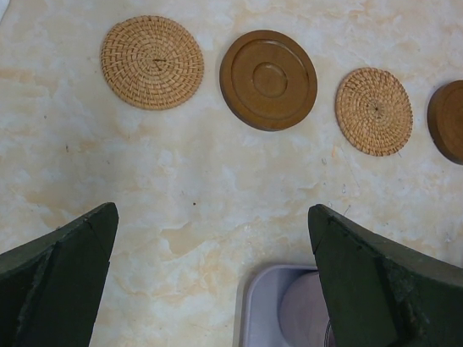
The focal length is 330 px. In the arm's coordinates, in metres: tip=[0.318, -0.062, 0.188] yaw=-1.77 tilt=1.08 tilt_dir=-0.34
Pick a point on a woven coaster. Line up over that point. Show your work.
Woven coaster: pixel (151, 62)
Where the gripper would land: (170, 224)
Error right in the picture ≈ -0.024 m
Error up in the picture ≈ 0.155 m
Picture right, in the arm's axes = (cos(yaw), sin(yaw)) = (cos(-1.77), sin(-1.77)) = (-0.198, -0.980)
Picture up, in the arm's axes = (-sin(yaw), cos(yaw)) = (0.980, -0.198)
Move = error right × picture right + error up × picture up = -0.024 × (-0.198, -0.980) + 0.155 × (0.980, -0.198) = (0.157, -0.007) m
Goal = tip + move = (0.318, -0.062) + (0.157, -0.007) = (0.475, -0.069) m
Length of the move = √(0.157² + (-0.007)²) = 0.157 m
Lined up before moving (within 0.02 m)? 0.157 ≥ 0.02, so no
